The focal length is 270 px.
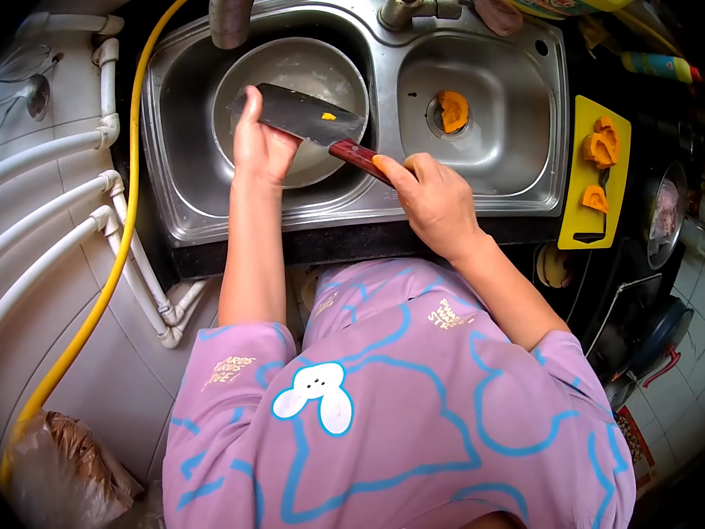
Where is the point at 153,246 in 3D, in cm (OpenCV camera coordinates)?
(-33.8, -3.4, 36.9)

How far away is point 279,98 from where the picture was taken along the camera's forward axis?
0.326 m

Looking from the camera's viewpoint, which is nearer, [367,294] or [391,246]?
[367,294]

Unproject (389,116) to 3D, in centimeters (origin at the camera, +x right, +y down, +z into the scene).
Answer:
(5.5, -21.8, 35.4)

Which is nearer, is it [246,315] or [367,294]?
[246,315]

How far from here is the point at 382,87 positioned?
331mm

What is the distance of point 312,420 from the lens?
16.0 cm

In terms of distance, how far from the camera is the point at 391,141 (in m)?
0.371

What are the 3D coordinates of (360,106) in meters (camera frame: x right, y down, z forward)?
(0.014, -0.293, 0.439)

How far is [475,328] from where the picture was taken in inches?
9.71

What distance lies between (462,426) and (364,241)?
0.327m

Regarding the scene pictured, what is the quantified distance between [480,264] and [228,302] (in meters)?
0.310

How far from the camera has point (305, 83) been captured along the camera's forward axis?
43.1 cm

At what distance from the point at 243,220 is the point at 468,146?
18.97 inches

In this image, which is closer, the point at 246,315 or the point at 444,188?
the point at 444,188

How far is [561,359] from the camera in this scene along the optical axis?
0.732 ft

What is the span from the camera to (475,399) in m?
0.162

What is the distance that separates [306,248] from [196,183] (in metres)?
0.245

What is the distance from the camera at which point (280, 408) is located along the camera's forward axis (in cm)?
16.9

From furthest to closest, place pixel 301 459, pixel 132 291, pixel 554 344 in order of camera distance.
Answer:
pixel 132 291 → pixel 554 344 → pixel 301 459

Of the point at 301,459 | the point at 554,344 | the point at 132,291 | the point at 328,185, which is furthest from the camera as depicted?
the point at 328,185

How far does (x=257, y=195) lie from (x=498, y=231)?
15.57 inches

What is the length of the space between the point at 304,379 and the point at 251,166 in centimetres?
23.3
